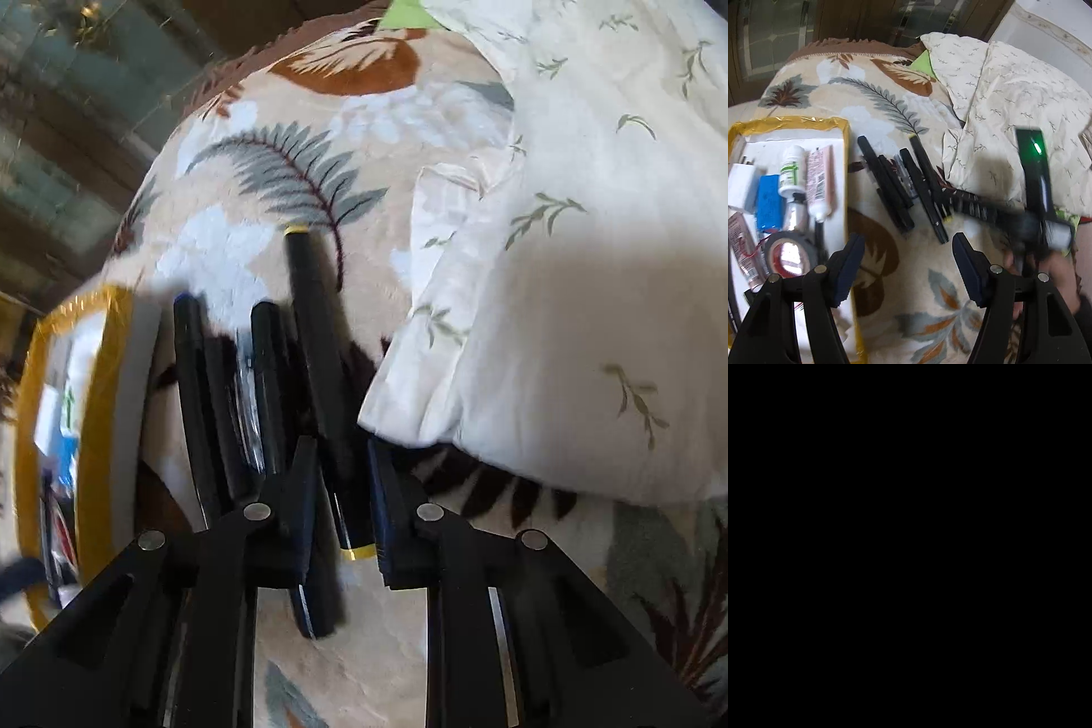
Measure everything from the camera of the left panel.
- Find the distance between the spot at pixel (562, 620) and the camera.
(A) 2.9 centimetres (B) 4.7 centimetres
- (B) 4.7 centimetres
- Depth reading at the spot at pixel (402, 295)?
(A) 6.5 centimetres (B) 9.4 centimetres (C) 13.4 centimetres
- (C) 13.4 centimetres
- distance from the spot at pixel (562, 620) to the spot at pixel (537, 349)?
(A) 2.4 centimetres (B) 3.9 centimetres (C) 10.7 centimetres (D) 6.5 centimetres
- (D) 6.5 centimetres
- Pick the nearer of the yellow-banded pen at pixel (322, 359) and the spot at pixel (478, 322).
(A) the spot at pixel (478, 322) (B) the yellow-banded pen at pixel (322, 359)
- (A) the spot at pixel (478, 322)
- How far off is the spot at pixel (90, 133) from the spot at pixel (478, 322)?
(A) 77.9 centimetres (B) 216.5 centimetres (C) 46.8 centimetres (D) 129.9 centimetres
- (D) 129.9 centimetres
